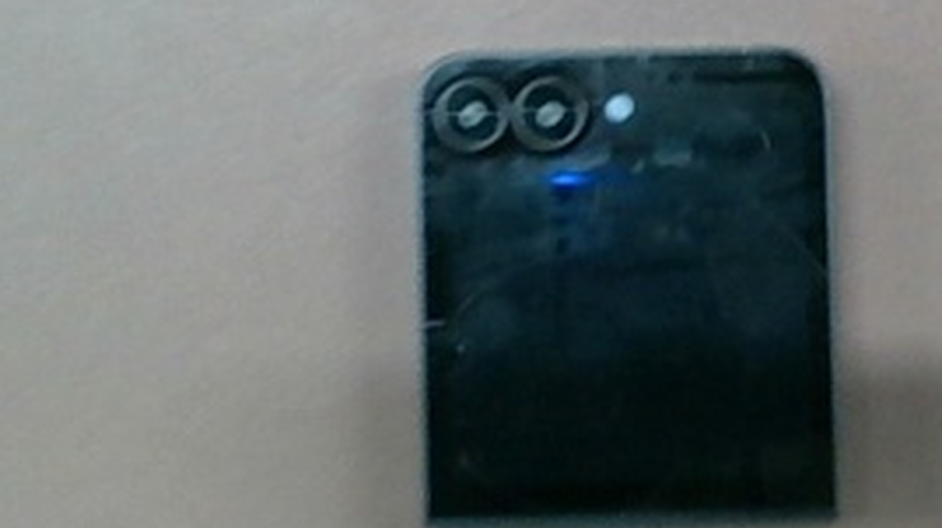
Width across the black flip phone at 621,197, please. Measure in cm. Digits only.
7.1
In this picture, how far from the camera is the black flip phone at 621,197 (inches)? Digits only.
9.4
